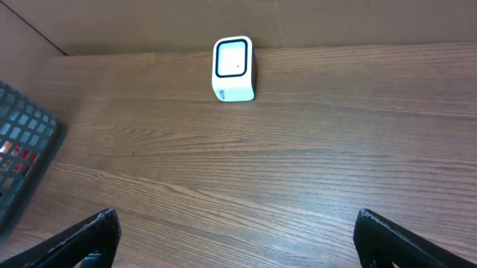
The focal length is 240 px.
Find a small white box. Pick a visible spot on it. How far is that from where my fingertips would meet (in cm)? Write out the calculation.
Where the fingertips would meet: at (235, 221), depth ~ 9.5 cm
Small white box: at (234, 66), depth ~ 51.9 cm
Forward = object depth - fingertip depth = 51.9 - 9.5 = 42.4 cm
Right of the fingertips ~ -0.4 cm
Down from the fingertips ~ -17.7 cm
Straight-line distance = sqrt(forward**2 + right**2 + down**2) = sqrt(42.4**2 + (-0.4)**2 + (-17.7)**2) = 45.9 cm
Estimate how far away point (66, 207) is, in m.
0.57
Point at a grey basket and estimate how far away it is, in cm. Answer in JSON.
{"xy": [28, 123], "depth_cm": 58.3}
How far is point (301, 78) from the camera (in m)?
0.54
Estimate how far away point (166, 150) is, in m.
0.56
